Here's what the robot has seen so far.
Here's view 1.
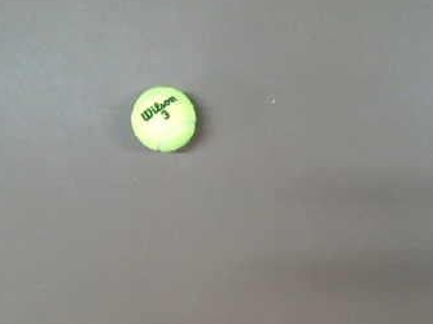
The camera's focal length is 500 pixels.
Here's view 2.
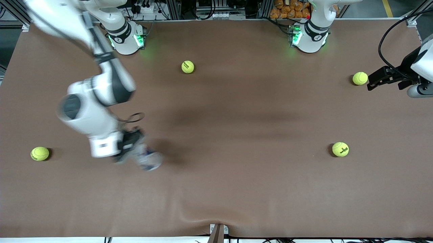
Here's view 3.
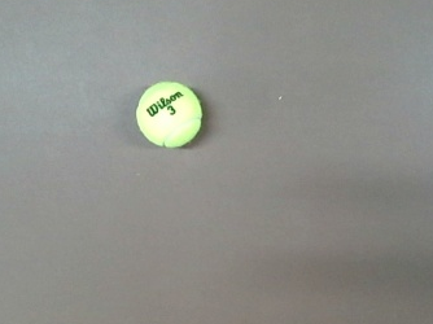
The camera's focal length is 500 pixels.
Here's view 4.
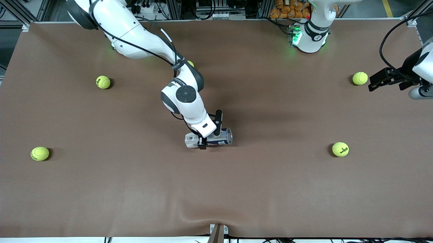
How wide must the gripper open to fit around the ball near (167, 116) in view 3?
7.0 cm
